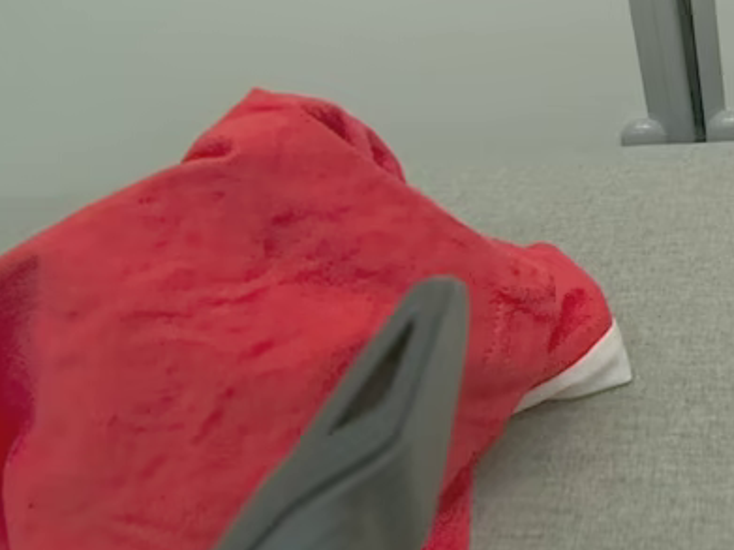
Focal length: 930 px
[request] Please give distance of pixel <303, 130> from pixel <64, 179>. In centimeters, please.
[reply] approx. 81.8 cm
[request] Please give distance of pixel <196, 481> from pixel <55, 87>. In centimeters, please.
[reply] approx. 79.3 cm
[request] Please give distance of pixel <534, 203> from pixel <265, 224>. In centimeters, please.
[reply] approx. 21.6 cm
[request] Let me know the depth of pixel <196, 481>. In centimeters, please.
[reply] approx. 20.9 cm
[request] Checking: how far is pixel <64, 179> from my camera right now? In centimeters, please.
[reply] approx. 99.3 cm
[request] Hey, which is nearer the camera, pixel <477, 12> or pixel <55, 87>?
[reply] pixel <477, 12>
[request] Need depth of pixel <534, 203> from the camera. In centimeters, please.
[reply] approx. 41.1 cm
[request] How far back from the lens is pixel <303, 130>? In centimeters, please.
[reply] approx. 22.0 cm
